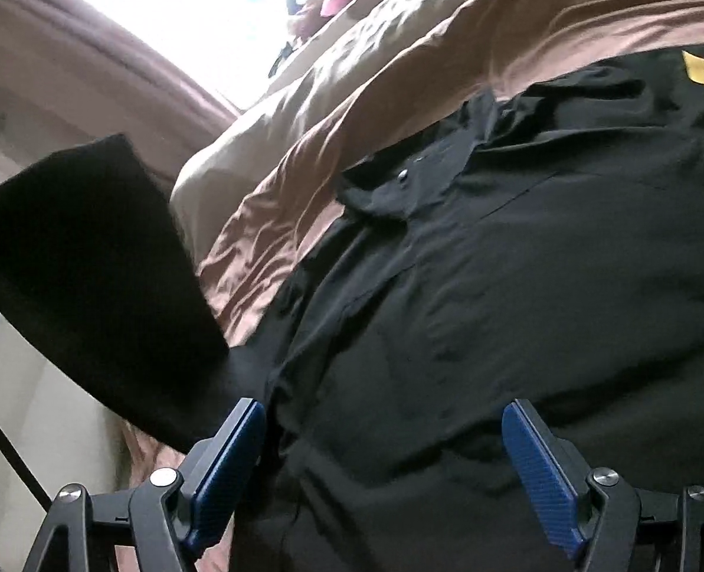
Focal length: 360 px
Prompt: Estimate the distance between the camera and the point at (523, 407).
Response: 9.5 centimetres

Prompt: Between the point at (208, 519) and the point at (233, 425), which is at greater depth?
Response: The point at (233, 425)

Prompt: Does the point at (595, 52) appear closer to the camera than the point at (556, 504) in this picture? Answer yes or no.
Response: No

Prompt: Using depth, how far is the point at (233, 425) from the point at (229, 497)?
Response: 2.1 centimetres

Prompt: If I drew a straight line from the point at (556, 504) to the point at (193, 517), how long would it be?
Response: 8.0 centimetres

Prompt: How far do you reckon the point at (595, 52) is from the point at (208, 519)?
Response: 45.0 centimetres

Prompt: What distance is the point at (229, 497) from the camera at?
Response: 7.8 centimetres

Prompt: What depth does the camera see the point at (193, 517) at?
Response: 6.2 centimetres

